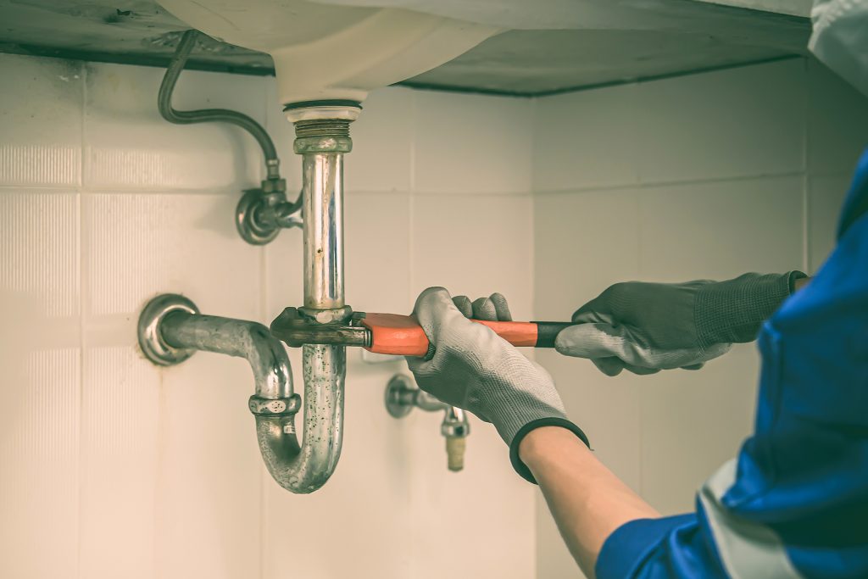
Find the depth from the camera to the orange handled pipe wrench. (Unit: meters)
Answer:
1.032
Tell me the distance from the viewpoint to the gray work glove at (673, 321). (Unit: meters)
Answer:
1.090
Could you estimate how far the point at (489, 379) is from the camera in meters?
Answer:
1.002
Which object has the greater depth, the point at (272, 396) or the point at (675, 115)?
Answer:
point at (675, 115)
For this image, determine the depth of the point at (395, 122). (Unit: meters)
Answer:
1.410
